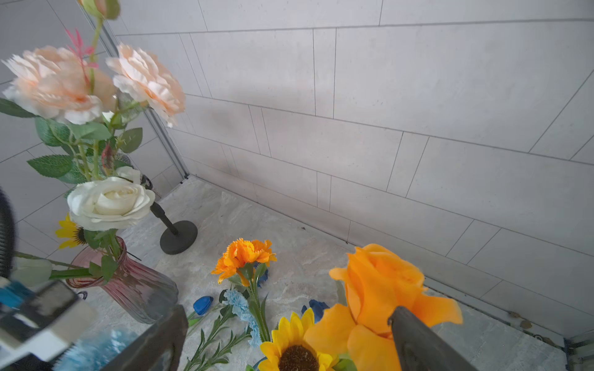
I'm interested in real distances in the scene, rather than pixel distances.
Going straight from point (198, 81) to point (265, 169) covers 27 centimeters.
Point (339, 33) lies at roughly 30 centimeters from the camera.
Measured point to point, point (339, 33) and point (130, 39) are 61 centimeters apart.
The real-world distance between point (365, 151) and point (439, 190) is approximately 14 centimeters.
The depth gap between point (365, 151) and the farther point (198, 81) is 14 centimeters.
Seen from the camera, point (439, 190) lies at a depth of 37 centimeters.
